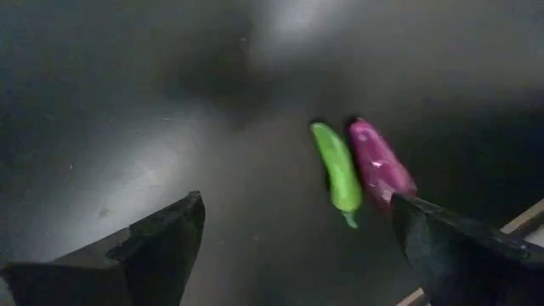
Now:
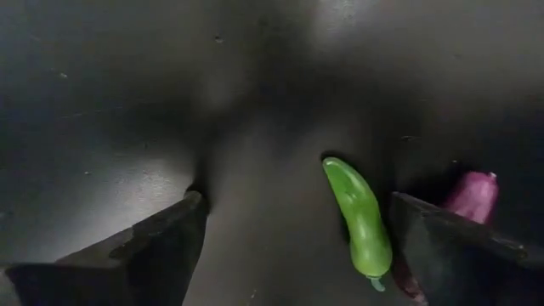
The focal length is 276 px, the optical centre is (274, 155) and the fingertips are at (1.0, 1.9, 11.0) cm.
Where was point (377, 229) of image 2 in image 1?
[350, 175]
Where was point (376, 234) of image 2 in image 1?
[349, 178]
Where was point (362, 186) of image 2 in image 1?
[339, 143]
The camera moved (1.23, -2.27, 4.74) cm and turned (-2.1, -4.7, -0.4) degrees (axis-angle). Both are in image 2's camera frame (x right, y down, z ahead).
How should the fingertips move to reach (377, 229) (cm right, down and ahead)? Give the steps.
In image 1: (350, 175)
Lens distortion: small
With the camera's turn undone = (350, 175) rotated by (2.1, 4.7, 0.4) degrees = (375, 166)
Shift in y = 166 - 229 = -63 px
Pixels from centre = 166 - 155 = 11 px
Depth = (focal length × move down - pixels from centre × move ahead) / shift = (276 × (-2.27) - 11 × 4.74) / (-63) = (-626.52 - 52.14) / (-63) = -678.66 / (-63) = 10.8 cm
Right of the camera = (x - centre x) × depth / focal length = (377 - 274) × 10.8 / 276 = 4.0 cm
Down from the camera = (y - centre y) × depth / focal length = (229 - 155) × 10.8 / 276 = 2.9 cm
From the fingertips = (right, down, depth) - fingertips = (4.0, 2.9, 10.8) - (1.0, 1.9, 11.0) = (3.0, 1.0, -0.2) cm
Between the fingers? maybe
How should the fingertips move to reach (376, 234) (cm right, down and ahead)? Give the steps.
In image 1: (349, 178)
Lens distortion: small
With the camera's turn undone = (349, 178) rotated by (2.1, 4.7, 0.4) degrees = (374, 169)
Shift in y = 169 - 234 = -65 px
Pixels from centre = 169 - 155 = 14 px
Depth = (focal length × move down - pixels from centre × move ahead) / shift = (276 × (-2.27) - 14 × 4.74) / (-65) = (-626.52 - 66.36) / (-65) = -692.88 / (-65) = 10.7 cm
Right of the camera = (x - centre x) × depth / focal length = (376 - 274) × 10.7 / 276 = 4.0 cm
Down from the camera = (y - centre y) × depth / focal length = (234 - 155) × 10.7 / 276 = 3.1 cm
From the fingertips = (right, down, depth) - fingertips = (4.0, 3.1, 10.7) - (1.0, 1.9, 11.0) = (3.0, 1.2, -0.3) cm
Between the fingers? maybe
